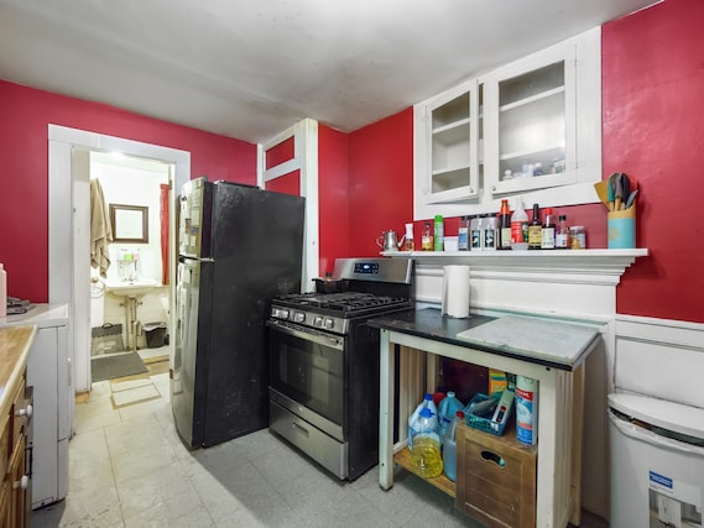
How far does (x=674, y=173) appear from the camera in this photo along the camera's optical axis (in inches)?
54.3

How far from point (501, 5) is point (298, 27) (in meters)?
0.91

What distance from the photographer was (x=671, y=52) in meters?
1.39

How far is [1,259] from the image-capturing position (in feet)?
6.96

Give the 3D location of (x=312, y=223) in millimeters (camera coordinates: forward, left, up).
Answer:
(2652, 307, 320)

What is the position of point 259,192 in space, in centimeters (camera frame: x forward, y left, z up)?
(225, 61, 48)

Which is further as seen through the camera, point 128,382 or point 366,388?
point 128,382

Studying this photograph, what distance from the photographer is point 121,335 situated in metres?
4.06

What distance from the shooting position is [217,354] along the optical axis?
6.91 ft

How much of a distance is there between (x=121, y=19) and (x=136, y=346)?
366 cm

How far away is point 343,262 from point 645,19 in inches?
82.3

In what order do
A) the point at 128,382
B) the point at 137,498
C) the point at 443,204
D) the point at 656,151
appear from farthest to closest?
the point at 128,382, the point at 443,204, the point at 137,498, the point at 656,151

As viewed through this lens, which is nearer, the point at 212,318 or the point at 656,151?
the point at 656,151

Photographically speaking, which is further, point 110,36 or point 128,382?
point 128,382

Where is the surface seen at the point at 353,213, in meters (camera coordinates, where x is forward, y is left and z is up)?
(2.87, -0.01, 0.43)

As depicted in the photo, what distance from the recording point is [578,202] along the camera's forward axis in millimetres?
1636

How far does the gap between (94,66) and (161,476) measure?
2.30 meters

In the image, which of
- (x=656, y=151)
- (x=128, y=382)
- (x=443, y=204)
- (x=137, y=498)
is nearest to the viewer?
(x=656, y=151)

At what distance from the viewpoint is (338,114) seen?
253 centimetres

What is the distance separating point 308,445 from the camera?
195 cm

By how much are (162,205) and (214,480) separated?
361cm

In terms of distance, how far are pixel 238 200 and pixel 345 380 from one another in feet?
4.17

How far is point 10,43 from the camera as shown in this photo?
68.7 inches
